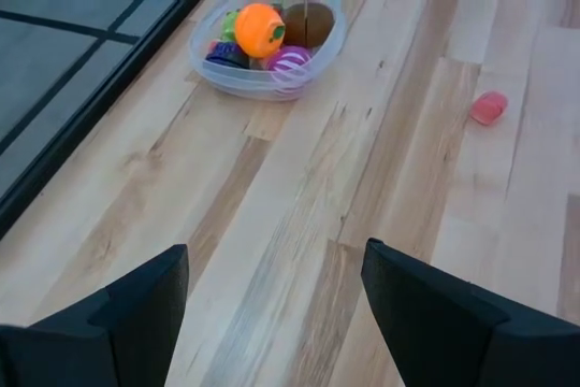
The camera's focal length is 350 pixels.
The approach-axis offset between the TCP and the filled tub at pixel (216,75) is 0.314 metres.
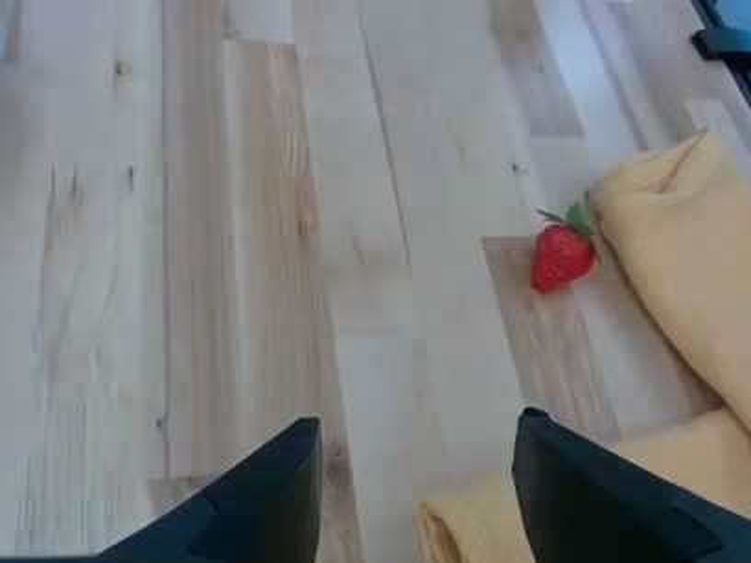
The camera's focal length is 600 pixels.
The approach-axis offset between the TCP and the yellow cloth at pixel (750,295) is 0.210 metres.
